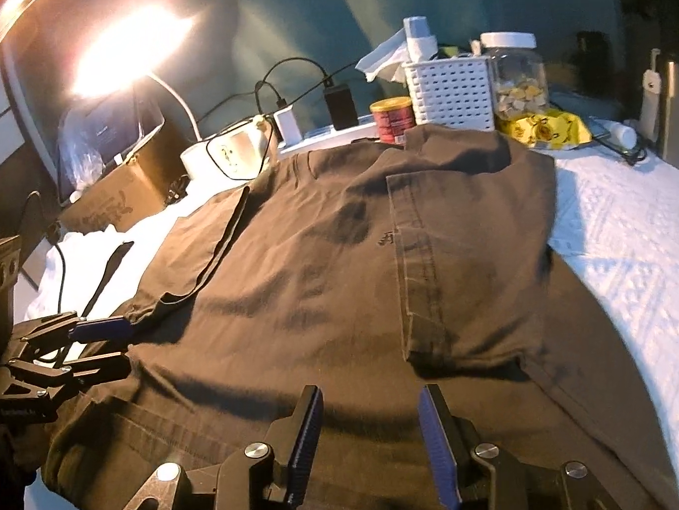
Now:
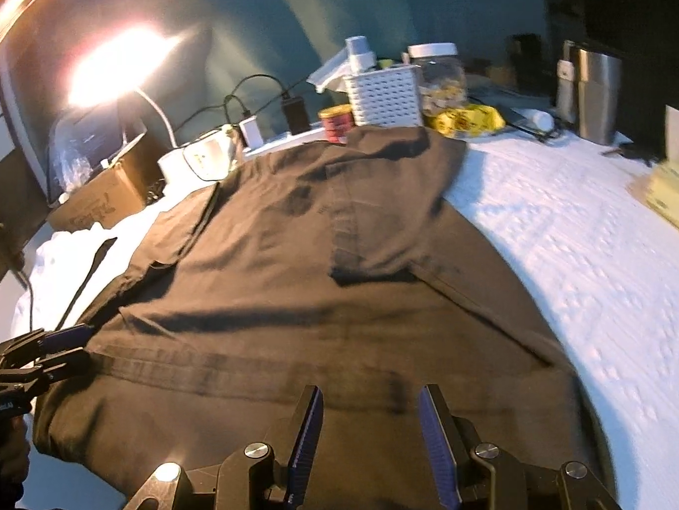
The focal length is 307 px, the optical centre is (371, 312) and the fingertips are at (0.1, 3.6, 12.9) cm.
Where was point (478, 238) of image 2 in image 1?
[599, 317]
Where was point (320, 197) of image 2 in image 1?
[380, 219]
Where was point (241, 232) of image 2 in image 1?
[276, 265]
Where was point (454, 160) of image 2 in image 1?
[551, 185]
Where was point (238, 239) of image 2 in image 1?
[272, 275]
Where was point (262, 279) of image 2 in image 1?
[306, 343]
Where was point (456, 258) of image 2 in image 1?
[577, 351]
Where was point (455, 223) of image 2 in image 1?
[571, 290]
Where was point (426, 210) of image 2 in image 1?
[531, 263]
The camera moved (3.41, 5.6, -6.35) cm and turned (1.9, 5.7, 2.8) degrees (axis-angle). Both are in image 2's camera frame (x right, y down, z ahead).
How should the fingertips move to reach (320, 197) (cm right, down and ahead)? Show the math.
Same point in image 1: (380, 219)
Lens distortion: too large to triangulate
Depth ≈ 31.9 cm
Right of the camera ≈ -5.6 cm
Down from the camera ≈ -12.7 cm
From the fingertips = (right, down, depth) - fingertips = (-5.6, -12.7, 31.9) - (0.1, 3.6, 12.9) = (-5.7, -16.3, 19.0) cm
Would the fingertips close on that exact spot? no
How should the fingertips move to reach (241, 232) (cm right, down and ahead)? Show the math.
Same point in image 1: (276, 265)
Lens distortion: too large to triangulate
Depth ≈ 29.0 cm
Right of the camera ≈ -13.4 cm
Down from the camera ≈ -8.2 cm
From the fingertips = (right, down, depth) - fingertips = (-13.4, -8.2, 29.0) - (0.1, 3.6, 12.9) = (-13.5, -11.8, 16.1) cm
Would the fingertips close on that exact spot? no
